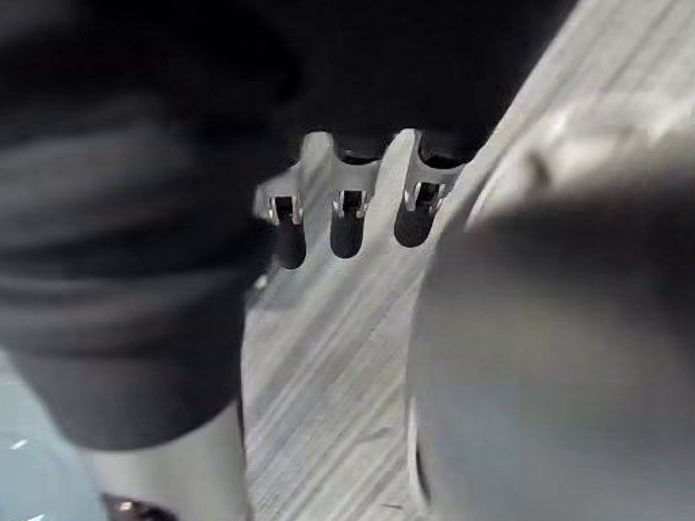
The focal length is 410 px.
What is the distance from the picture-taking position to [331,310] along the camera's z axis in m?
0.646

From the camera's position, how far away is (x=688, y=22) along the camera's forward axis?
22.39 inches

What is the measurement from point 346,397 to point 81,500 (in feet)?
1.399

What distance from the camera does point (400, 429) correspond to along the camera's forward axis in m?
0.591

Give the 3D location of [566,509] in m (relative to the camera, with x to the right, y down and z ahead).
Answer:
(0.055, 0.063, 0.099)

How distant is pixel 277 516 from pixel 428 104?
2.333 ft

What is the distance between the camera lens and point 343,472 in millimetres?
603

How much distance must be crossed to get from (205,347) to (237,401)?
17mm

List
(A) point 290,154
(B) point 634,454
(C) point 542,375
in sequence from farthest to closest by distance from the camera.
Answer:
1. (C) point 542,375
2. (B) point 634,454
3. (A) point 290,154

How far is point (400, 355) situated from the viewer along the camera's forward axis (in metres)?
0.606

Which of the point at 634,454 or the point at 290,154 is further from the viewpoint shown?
the point at 634,454

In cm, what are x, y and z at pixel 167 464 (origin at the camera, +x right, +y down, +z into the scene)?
(-2.8, 3.2, 6.0)

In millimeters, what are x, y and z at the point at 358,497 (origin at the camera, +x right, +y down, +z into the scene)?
(16, 361, 592)

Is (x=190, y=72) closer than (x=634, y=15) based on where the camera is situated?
Yes

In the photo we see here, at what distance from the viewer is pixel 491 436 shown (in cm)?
12.4

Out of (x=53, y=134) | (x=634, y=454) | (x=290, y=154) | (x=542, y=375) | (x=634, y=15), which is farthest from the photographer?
(x=634, y=15)

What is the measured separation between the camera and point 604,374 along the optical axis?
0.103 meters

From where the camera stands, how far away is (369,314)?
2.060ft

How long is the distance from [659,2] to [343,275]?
57.2cm

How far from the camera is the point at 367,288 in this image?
24.98 inches

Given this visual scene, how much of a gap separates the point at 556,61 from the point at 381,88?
66.2cm

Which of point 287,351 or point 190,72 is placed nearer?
point 190,72

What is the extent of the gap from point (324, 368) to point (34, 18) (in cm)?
62.8
